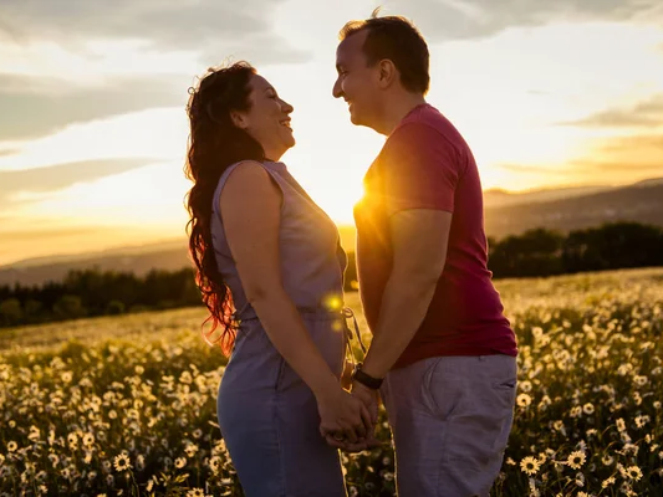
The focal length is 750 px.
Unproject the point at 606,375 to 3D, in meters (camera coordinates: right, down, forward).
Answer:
(2.96, 1.37, 8.05)

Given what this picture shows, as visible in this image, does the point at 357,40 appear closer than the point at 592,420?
Yes

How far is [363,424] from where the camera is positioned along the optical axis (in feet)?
10.7

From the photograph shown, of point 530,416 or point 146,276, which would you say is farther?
point 146,276

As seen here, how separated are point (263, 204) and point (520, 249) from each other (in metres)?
66.9

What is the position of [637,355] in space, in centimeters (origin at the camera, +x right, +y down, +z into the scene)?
(374, 131, 910)

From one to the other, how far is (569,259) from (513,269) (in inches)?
235

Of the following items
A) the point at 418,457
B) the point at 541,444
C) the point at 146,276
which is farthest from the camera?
the point at 146,276

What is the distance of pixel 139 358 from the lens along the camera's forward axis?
43.5 feet

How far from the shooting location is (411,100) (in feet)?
11.5

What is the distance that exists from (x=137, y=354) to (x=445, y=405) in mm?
10747

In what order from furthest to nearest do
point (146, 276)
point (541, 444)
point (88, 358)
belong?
point (146, 276) → point (88, 358) → point (541, 444)

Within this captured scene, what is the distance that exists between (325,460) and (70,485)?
4009 mm

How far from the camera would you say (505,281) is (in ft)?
132

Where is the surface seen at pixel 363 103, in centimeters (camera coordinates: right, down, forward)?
(15, -68, 353)

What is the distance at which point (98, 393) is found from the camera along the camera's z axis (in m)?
11.0

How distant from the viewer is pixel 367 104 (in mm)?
3525

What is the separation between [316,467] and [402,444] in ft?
1.32

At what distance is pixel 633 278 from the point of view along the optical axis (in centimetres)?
3064

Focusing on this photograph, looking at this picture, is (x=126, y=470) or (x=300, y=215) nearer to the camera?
(x=300, y=215)

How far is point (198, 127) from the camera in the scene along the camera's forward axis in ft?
12.3

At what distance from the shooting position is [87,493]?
658cm

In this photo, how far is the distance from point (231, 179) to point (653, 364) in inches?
271
